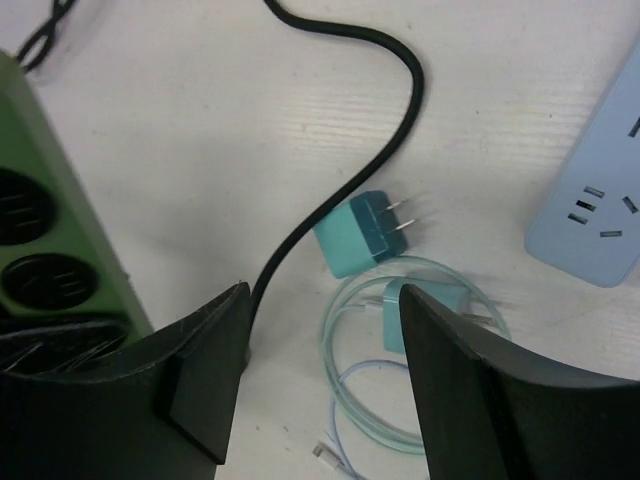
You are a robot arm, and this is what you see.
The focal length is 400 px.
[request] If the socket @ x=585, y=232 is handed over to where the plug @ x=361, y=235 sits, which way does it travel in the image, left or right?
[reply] left
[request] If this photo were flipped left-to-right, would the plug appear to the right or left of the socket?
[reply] right
